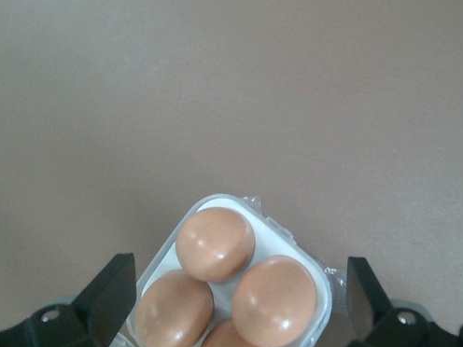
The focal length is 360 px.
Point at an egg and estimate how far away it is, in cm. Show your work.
Pixel: (275, 296)
Edge pixels: (241, 335), (306, 271)
Span in the image = √((306 − 241)² + (335 − 271)²) = 91 px
Real span ≈ 4.6 cm
Depth = focal length × real span ÷ span in the image = 360 × 4.6 ÷ 91 = 18.2 cm
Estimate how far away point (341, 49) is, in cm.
27.6
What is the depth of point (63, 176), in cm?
30.5
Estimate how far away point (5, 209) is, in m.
0.31
